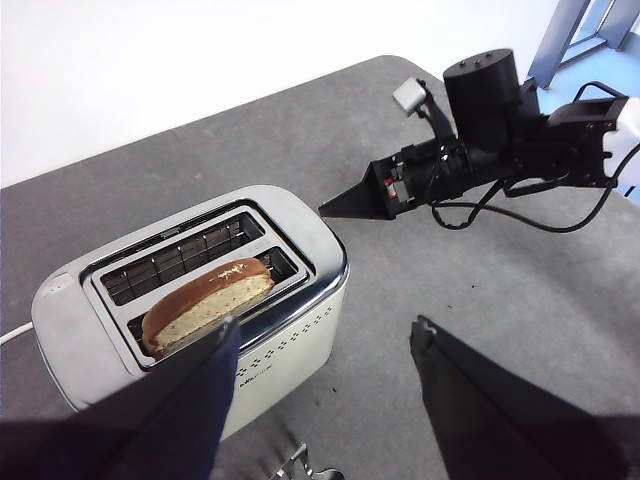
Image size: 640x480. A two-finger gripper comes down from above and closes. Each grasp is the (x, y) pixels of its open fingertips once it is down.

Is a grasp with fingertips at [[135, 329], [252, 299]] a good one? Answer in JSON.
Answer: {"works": false, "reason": "finger_hits_object"}

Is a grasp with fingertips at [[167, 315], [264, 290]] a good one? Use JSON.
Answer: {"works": false, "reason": "too_narrow"}

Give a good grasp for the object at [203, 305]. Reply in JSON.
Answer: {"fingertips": [[187, 278], [242, 333]]}

